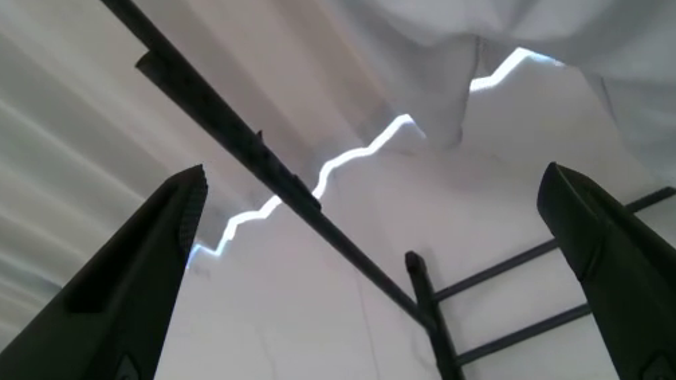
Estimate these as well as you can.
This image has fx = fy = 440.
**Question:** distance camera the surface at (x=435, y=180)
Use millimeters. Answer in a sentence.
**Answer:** It's roughly 1114 mm from the lens.

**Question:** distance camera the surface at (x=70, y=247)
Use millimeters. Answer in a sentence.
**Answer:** It's roughly 1383 mm from the lens.

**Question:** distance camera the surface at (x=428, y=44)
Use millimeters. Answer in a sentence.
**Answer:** It's roughly 475 mm from the lens.

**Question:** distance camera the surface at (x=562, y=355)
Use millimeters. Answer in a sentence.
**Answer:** It's roughly 734 mm from the lens.

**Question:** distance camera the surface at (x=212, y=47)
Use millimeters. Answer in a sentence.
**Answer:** It's roughly 1063 mm from the lens.

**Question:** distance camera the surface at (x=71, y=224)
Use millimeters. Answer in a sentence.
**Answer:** It's roughly 1328 mm from the lens.

